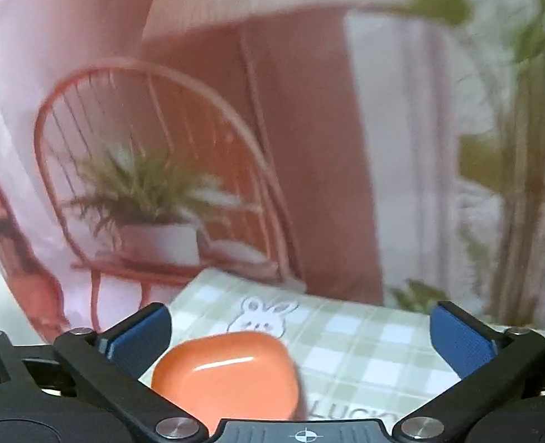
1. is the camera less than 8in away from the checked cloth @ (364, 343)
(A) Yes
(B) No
(B) No
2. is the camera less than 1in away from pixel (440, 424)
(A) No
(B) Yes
(A) No
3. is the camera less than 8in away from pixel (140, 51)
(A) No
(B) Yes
(A) No
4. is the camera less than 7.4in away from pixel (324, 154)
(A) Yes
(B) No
(B) No
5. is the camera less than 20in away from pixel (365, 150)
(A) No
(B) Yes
(B) Yes
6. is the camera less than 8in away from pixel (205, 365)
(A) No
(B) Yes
(A) No
